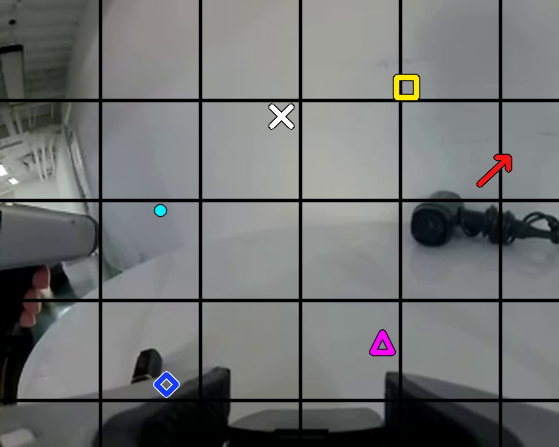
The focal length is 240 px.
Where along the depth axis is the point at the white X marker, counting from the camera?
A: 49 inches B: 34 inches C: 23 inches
C
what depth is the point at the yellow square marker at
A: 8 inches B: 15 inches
B
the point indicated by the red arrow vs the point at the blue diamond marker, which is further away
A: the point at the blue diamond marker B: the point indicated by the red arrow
B
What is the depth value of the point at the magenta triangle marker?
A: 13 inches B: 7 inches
B
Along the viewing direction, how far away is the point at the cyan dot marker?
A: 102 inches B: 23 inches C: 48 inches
C
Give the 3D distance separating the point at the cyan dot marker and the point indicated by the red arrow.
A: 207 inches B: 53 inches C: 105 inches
B
